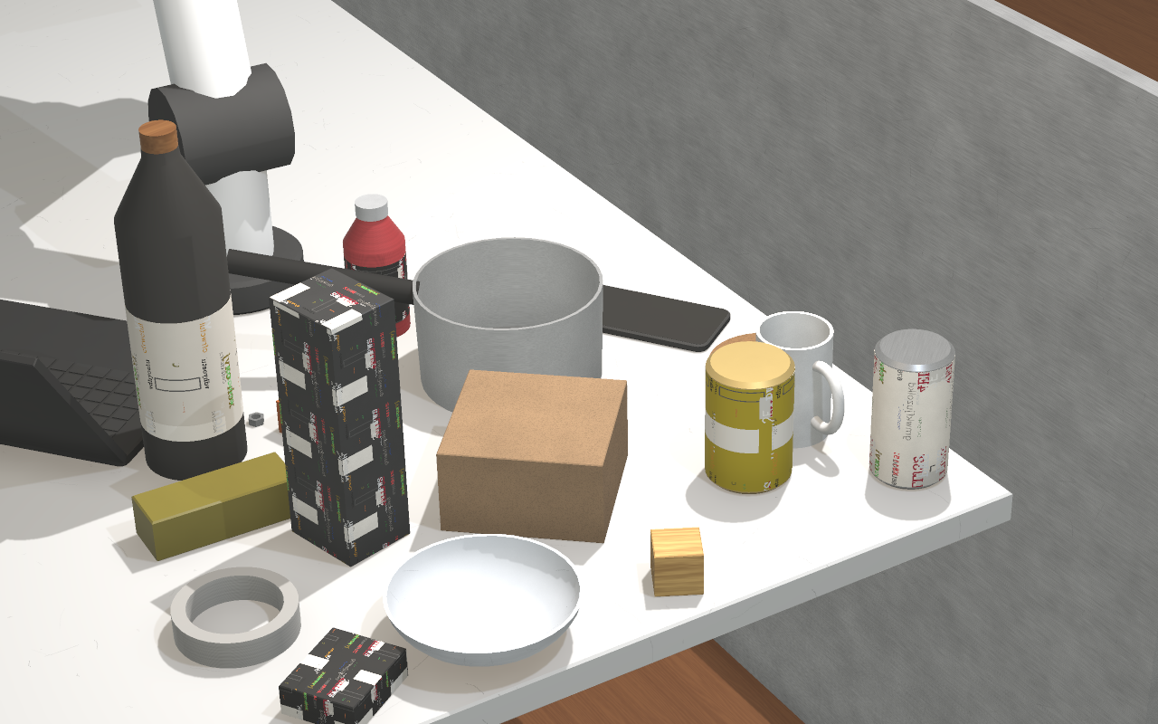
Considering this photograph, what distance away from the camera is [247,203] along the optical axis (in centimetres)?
230.7

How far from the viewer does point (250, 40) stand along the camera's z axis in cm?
289.6

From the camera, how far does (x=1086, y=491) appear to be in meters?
2.26

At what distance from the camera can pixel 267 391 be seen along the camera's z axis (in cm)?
221.4

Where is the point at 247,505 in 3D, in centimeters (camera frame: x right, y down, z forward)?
(-27.2, 11.7, 200.9)

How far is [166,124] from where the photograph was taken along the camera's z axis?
1974mm

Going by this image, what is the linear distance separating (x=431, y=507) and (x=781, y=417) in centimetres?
30.1

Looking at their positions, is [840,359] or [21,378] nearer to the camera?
[21,378]

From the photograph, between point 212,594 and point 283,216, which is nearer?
point 212,594

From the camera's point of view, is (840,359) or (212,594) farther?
(840,359)

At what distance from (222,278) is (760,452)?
0.47 meters

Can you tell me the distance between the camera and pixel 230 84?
2.26m

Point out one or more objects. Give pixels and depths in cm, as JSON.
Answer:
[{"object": "cube", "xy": [677, 561], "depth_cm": 191.7}, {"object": "can", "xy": [749, 417], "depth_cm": 201.2}]

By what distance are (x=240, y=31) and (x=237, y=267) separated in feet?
0.79

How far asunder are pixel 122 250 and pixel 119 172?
0.63m

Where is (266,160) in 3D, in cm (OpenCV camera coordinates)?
(-29.2, -18.8, 228.8)

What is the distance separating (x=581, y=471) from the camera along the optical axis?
6.448 ft

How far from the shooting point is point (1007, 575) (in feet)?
7.91
